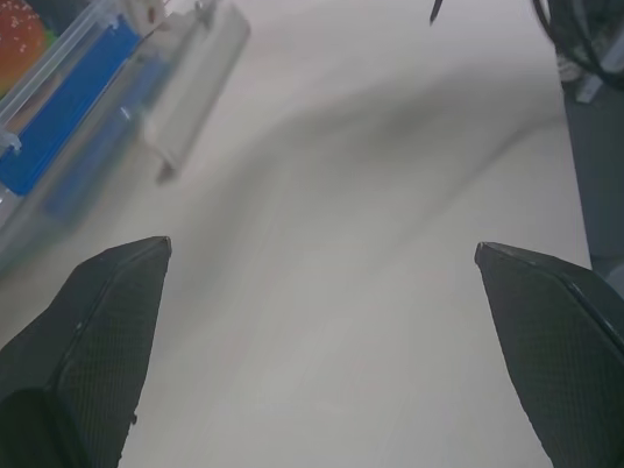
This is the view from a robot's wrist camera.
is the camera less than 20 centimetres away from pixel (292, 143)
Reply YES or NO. NO
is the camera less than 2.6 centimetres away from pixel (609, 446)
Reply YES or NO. NO
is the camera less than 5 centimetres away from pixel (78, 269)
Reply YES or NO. NO
